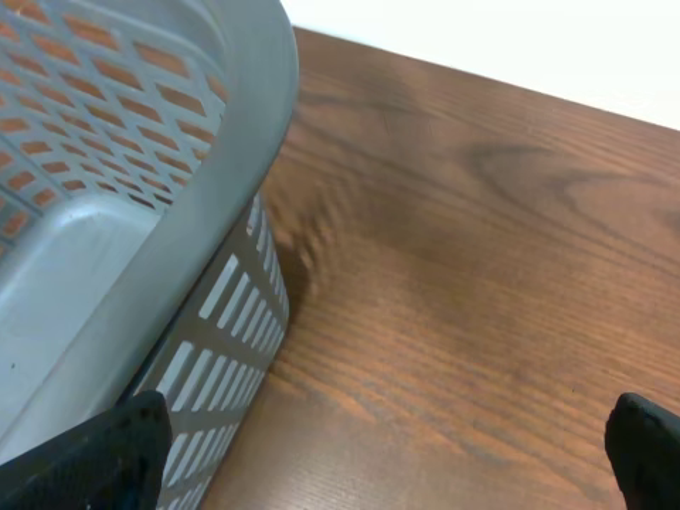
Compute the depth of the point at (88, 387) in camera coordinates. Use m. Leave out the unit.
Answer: 0.126
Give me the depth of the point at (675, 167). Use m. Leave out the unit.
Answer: 0.416
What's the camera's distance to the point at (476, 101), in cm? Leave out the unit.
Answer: 46.0
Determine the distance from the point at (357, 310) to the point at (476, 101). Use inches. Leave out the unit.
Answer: 9.8
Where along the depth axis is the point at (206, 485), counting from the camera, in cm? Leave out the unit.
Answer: 32.3
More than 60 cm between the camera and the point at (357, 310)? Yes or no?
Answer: no
